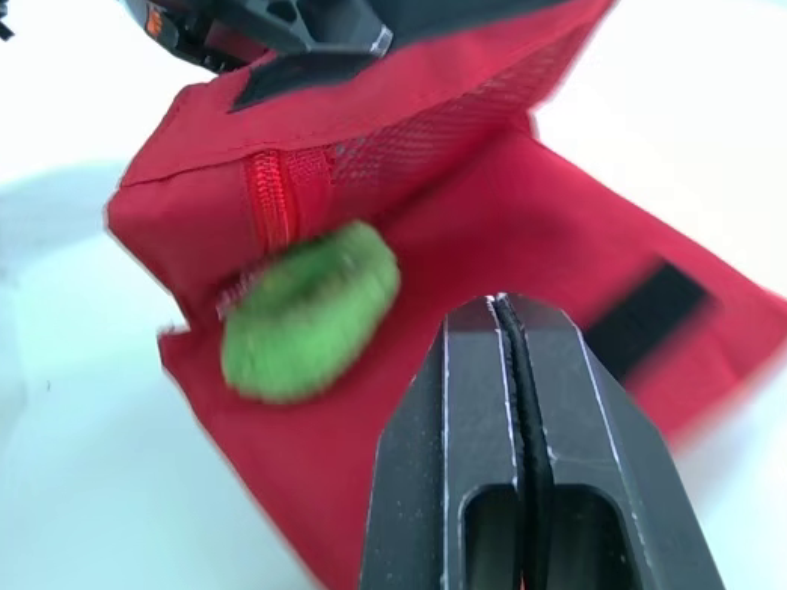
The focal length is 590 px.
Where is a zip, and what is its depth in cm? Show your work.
Location: (270, 186)
Opposite edges: (253, 205), (292, 196)
Size in pixels = sqrt((292 - 253)^2 + (205 - 196)^2) = 40 px
Physical size: about 1.1 cm
Depth = focal length * physical size / size in pixels = 590 * 1.1 / 40 = 16.2 cm
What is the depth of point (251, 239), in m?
0.166
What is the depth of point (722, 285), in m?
0.198
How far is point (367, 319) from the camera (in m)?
0.185
